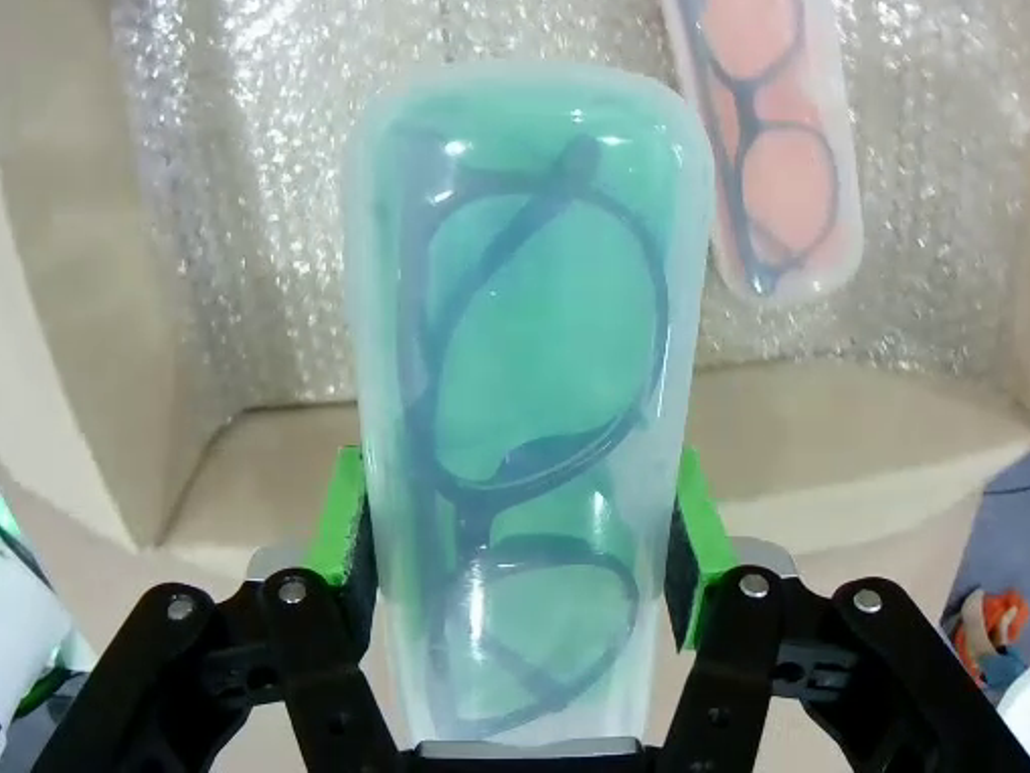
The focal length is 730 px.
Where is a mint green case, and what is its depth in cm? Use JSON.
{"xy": [529, 399], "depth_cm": 12.1}
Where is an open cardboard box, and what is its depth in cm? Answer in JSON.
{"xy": [45, 308], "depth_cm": 18.7}
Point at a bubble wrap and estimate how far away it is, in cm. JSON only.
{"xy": [268, 108], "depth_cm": 26.3}
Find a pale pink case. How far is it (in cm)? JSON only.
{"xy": [759, 83], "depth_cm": 25.2}
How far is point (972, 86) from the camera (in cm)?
25.1
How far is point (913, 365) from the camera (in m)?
0.304
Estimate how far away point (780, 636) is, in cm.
9.5
